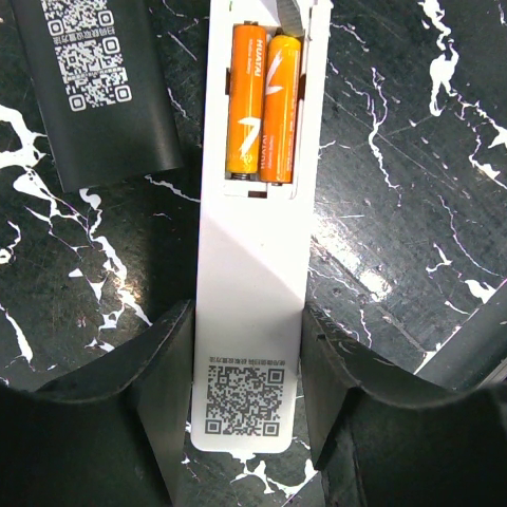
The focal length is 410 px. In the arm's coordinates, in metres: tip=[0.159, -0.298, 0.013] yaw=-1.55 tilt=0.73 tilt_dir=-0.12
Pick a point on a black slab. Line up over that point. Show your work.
Black slab: at (102, 90)
Where the gripper would land: (246, 310)
Error right in the image: about -0.045 m
Error up in the image: about 0.072 m
Image right, in the arm's axes = (cos(yaw), sin(yaw)) = (cos(-1.55), sin(-1.55)) = (0.021, -1.000)
Image up, in the arm's axes = (-sin(yaw), cos(yaw)) = (1.000, 0.021)
Move = error right * image right + error up * image up = -0.045 * (0.021, -1.000) + 0.072 * (1.000, 0.021) = (0.071, 0.047) m
Target = tip + move = (0.159, -0.298) + (0.071, 0.047) = (0.230, -0.251) m
Length of the move = sqrt(0.071^2 + 0.047^2) = 0.085 m
Lined up to begin with (within 0.02 m)? 0.085 >= 0.02, so no
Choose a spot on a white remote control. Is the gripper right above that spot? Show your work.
White remote control: at (252, 275)
Where the gripper would land: (246, 310)
Error right in the image: about 0.000 m
Error up in the image: about 0.016 m
Image right, in the arm's axes = (cos(yaw), sin(yaw)) = (cos(-1.55), sin(-1.55)) = (0.021, -1.000)
Image up, in the arm's axes = (-sin(yaw), cos(yaw)) = (1.000, 0.021)
Move = error right * image right + error up * image up = 0.000 * (0.021, -1.000) + 0.016 * (1.000, 0.021) = (0.016, 0.000) m
Target = tip + move = (0.159, -0.298) + (0.016, 0.000) = (0.175, -0.298) m
Length of the move = sqrt(0.016^2 + 0.000^2) = 0.016 m
Lined up (within 0.02 m)? 0.016 < 0.02, so yes
